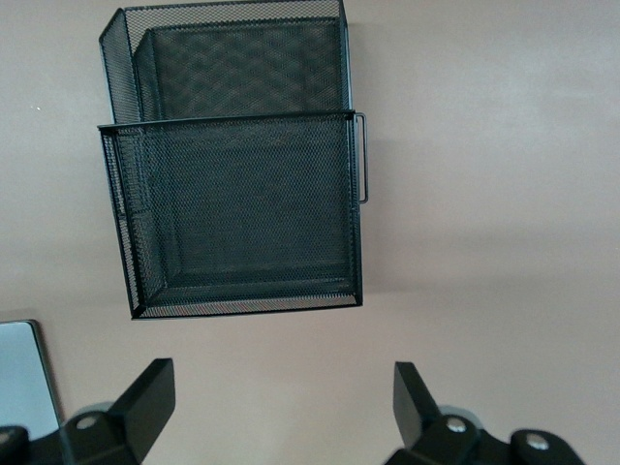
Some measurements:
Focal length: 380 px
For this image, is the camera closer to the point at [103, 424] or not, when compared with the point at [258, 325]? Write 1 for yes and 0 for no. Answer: 1
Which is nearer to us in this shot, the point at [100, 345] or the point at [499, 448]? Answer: The point at [499, 448]
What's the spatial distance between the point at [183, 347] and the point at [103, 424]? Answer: Approximately 493 mm
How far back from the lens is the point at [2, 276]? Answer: Approximately 539 mm
